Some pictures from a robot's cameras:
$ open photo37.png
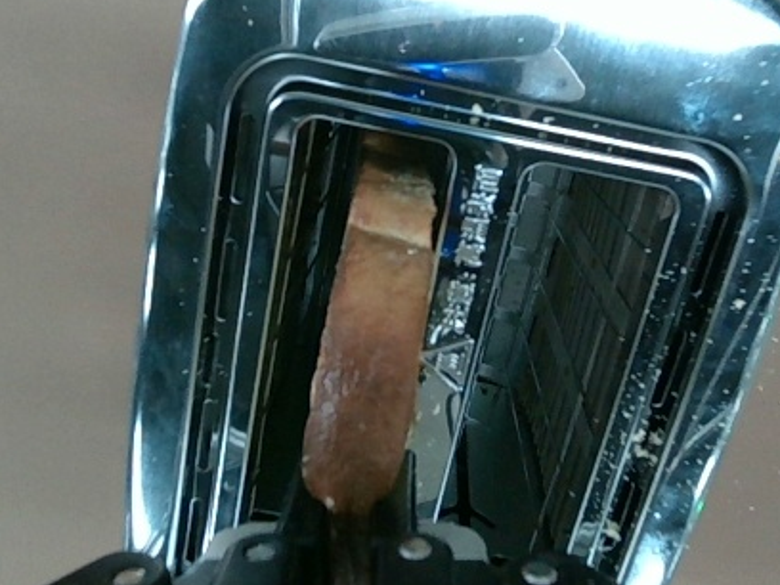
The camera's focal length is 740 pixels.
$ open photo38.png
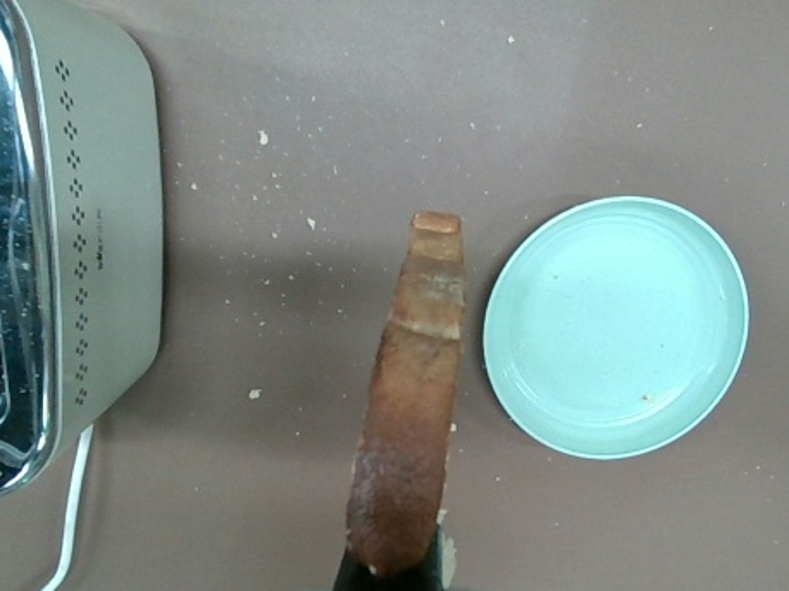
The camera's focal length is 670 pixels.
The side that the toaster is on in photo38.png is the left.
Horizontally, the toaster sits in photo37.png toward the right.
